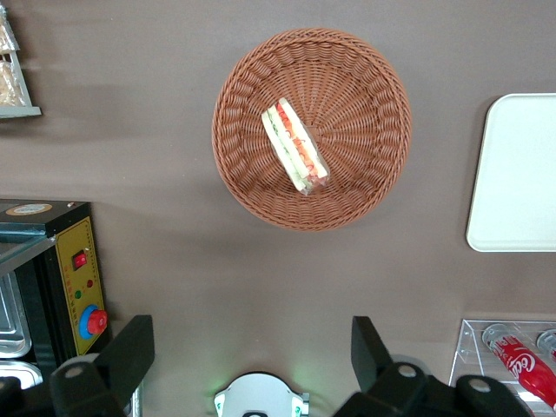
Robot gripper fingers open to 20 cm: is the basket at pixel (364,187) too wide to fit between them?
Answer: Yes.
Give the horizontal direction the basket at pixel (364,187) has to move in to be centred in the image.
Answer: Left.
